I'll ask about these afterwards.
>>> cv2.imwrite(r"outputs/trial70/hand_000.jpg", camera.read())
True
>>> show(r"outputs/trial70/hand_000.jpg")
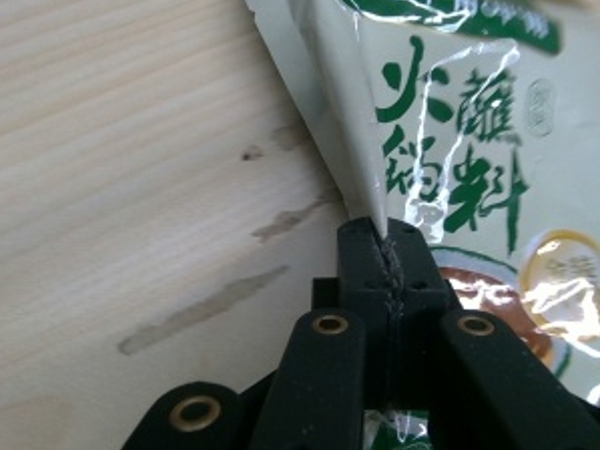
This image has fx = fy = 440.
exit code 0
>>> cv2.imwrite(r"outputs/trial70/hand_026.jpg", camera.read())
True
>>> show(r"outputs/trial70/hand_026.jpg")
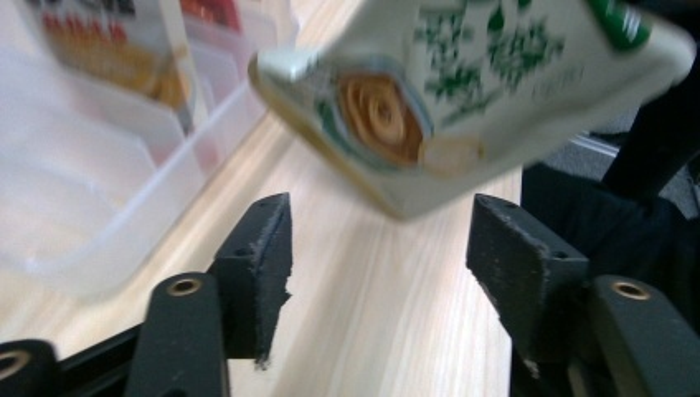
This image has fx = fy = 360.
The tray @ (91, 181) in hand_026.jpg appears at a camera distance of 21.3cm.
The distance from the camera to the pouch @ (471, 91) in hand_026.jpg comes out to 13.9cm.
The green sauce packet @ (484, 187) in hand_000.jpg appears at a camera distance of 12.9cm.
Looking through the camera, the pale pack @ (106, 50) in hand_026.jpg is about 16.5cm away.
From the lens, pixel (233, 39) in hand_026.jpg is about 21.9cm away.
